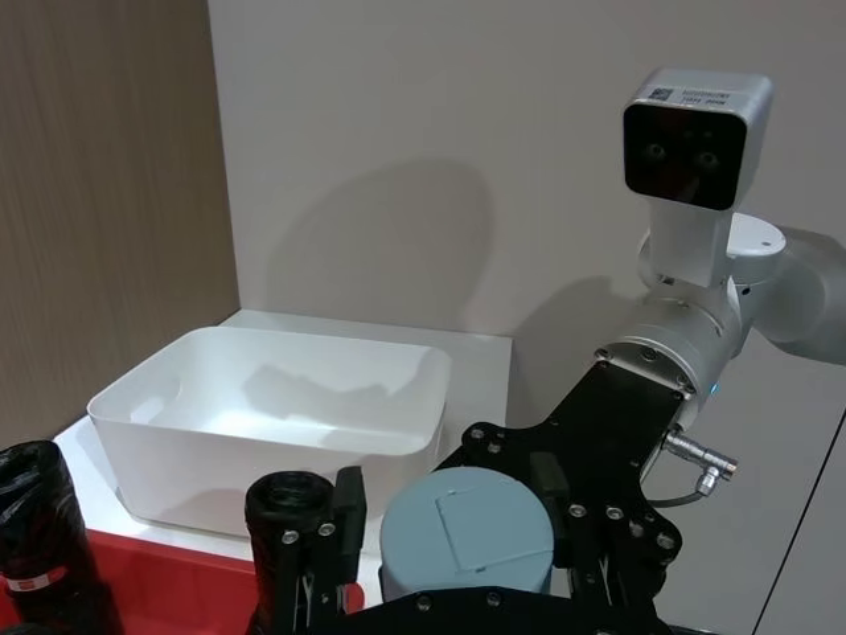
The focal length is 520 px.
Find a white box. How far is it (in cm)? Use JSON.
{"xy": [230, 406], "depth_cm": 61.5}
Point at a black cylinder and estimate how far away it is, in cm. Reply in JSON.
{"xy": [57, 592], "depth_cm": 31.2}
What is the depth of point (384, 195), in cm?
80.9
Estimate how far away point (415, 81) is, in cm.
73.8
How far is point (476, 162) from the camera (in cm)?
76.3
